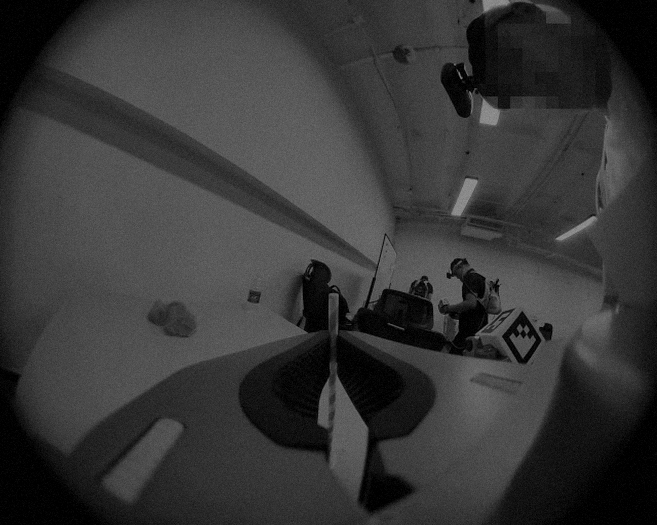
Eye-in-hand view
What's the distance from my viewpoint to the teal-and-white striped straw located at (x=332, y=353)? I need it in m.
0.10 m
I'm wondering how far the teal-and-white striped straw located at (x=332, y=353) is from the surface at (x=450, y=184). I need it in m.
3.89 m
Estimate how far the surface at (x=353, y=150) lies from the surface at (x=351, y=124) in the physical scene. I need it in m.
0.33 m
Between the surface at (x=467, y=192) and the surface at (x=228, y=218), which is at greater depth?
the surface at (x=467, y=192)
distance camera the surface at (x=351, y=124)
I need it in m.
1.52 m
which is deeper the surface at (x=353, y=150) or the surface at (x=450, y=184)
the surface at (x=450, y=184)
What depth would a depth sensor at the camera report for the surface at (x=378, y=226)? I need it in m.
2.97 m
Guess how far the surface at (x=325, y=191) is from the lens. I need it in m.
1.38 m
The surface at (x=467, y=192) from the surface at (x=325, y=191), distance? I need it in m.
2.42 m
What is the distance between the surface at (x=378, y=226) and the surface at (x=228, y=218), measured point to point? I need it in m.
2.69 m
